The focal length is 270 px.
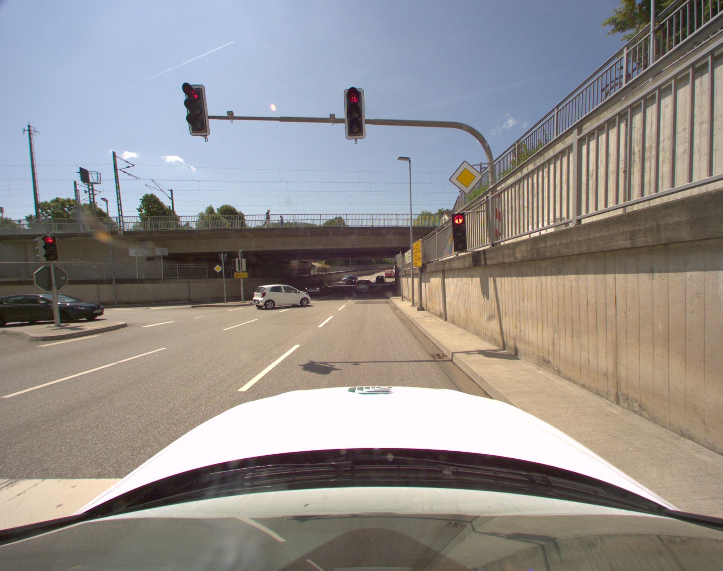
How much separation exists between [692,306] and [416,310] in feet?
36.6

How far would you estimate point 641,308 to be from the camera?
2.62 meters

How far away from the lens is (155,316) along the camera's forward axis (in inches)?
569

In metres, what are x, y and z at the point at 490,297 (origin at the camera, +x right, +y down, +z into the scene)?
(2.72, 0.29, 5.94)

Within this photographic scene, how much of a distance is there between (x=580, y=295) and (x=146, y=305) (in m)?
27.8

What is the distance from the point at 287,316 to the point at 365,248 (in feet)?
54.4

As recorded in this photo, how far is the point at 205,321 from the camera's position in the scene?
38.4 feet

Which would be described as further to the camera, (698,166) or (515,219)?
(515,219)

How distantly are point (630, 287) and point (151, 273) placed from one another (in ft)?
104

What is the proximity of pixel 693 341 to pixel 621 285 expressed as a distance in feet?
2.48

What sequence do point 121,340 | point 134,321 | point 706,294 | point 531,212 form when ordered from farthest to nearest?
point 134,321 → point 121,340 → point 531,212 → point 706,294

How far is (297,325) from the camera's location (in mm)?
10126

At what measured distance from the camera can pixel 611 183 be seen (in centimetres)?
296

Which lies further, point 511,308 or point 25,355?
point 25,355

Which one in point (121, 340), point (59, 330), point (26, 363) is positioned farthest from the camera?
point (59, 330)

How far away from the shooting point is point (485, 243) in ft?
20.6

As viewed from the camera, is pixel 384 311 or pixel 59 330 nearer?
pixel 59 330

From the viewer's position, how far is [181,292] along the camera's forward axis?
24304 millimetres

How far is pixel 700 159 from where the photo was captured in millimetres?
2176

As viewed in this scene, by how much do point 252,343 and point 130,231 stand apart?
2322 cm

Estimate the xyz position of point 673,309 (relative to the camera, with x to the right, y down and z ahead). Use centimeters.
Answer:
(266, 22, 235)

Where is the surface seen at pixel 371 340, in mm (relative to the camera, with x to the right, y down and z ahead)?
(143, 1544, 7539)

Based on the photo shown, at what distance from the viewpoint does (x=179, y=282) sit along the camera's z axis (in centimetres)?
2406
